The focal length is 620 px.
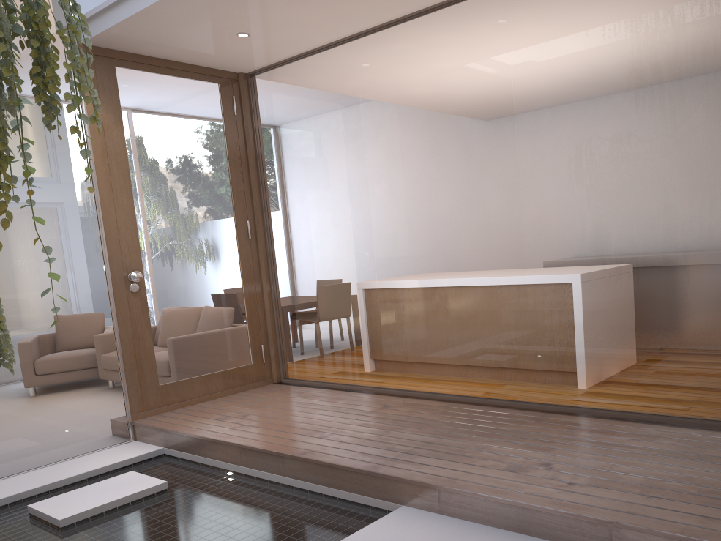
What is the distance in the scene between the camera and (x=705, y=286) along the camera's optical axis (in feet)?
8.89

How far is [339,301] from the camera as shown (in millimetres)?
4781

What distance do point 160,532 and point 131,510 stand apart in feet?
1.41

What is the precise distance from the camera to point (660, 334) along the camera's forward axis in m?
2.90

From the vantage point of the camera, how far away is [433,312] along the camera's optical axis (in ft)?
13.4

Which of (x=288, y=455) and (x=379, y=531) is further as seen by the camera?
(x=288, y=455)

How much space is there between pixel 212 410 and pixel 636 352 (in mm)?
3001

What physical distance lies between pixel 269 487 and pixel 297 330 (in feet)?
6.11

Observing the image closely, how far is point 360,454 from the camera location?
3178mm

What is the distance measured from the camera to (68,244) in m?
4.52

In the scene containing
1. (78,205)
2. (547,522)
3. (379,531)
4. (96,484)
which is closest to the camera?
(547,522)

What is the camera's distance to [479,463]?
9.08 ft

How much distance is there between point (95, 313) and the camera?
15.1ft

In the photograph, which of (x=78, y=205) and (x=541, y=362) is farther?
(x=78, y=205)

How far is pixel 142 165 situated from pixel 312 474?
8.67 feet

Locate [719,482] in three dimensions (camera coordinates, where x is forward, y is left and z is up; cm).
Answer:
(210, -139, -83)

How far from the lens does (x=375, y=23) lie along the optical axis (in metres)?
4.20

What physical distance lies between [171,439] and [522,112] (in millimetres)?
2965

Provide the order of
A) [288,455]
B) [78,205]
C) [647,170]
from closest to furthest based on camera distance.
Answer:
[647,170] → [288,455] → [78,205]

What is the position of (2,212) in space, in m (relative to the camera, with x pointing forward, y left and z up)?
(1.67, 0.78, 0.12)

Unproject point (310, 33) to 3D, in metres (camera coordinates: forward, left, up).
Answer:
(4.39, 0.32, 1.54)

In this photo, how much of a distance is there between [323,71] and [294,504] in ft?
9.75

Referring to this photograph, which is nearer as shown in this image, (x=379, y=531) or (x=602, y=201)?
(x=379, y=531)
